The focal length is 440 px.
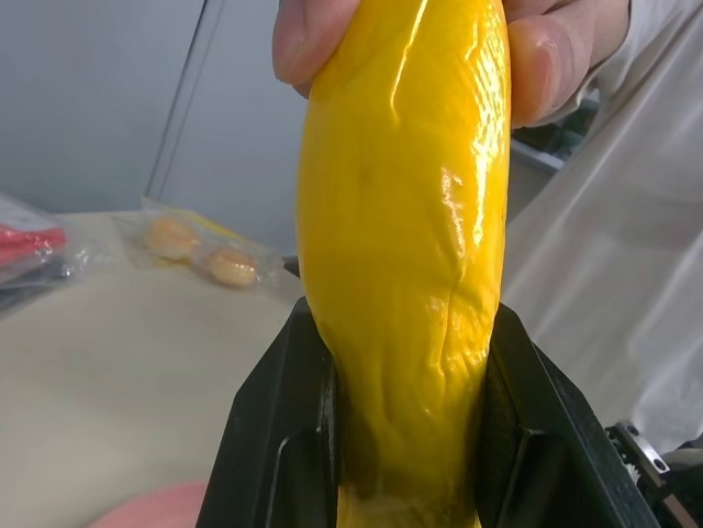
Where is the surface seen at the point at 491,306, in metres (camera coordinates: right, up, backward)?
(0.021, -0.006, -0.064)

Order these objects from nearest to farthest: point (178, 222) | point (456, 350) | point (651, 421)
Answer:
1. point (456, 350)
2. point (651, 421)
3. point (178, 222)

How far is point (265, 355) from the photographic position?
6.4cm

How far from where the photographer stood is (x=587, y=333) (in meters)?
0.52

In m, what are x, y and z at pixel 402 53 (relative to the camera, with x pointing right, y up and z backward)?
(0.007, 0.030, -0.060)

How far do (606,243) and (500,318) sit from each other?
50.7 cm

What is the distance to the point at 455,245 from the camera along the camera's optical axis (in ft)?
0.19

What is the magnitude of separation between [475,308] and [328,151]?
31 mm

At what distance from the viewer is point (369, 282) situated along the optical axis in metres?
0.06

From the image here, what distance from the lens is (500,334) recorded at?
2.68 inches

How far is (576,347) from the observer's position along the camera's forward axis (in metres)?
0.52

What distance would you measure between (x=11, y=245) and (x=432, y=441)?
0.42 meters

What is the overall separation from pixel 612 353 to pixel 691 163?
0.736ft

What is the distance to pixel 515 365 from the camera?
6.3cm

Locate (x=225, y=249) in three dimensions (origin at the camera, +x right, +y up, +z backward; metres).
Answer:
(-0.172, 0.022, -0.592)

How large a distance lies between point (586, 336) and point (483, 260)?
1.754 feet

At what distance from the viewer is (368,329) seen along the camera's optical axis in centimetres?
6.1

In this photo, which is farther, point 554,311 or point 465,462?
point 554,311

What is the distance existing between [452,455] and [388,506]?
1.4cm

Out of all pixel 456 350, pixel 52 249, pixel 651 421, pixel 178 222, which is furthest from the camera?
pixel 178 222

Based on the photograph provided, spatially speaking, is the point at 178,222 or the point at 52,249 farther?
the point at 178,222

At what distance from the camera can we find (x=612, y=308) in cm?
50.2
